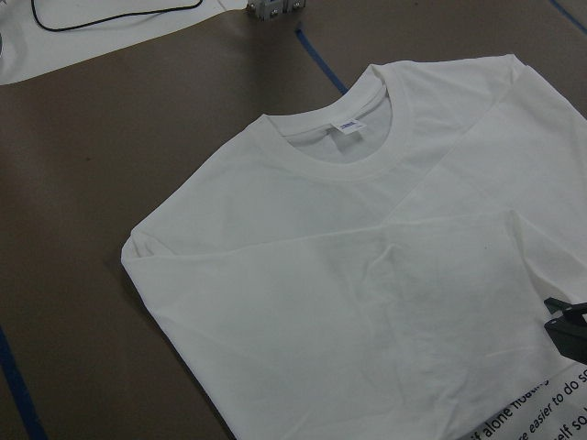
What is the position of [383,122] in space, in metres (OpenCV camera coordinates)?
(0.100, -0.112, 0.475)

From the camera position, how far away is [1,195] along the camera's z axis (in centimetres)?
37.2

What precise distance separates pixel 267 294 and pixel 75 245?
0.553 feet

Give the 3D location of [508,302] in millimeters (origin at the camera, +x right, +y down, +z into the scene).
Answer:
(200, 75, 398)

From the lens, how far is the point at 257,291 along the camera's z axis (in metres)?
0.368

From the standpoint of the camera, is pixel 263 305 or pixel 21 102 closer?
pixel 263 305

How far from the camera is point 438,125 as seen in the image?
48.5cm

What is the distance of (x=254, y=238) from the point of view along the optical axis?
39.0 centimetres

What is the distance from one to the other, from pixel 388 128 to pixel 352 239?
0.146 metres

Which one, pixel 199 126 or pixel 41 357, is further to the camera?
pixel 199 126

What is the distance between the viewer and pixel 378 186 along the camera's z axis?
43.6 centimetres

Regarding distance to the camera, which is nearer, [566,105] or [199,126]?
[199,126]

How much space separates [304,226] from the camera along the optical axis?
15.86 inches

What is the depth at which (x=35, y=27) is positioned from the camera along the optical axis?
1.943ft

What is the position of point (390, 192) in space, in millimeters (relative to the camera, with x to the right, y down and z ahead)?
(98, -30, 435)

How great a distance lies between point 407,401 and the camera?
34.5 cm

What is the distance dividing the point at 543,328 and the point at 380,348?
15.9cm

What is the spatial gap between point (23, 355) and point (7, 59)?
43.6cm

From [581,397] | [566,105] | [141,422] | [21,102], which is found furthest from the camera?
[566,105]

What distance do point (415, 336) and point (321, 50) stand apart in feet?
1.124

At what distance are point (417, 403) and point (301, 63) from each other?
375mm

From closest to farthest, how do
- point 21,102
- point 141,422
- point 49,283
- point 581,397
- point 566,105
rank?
point 141,422 < point 49,283 < point 581,397 < point 21,102 < point 566,105

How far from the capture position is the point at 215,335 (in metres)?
0.346
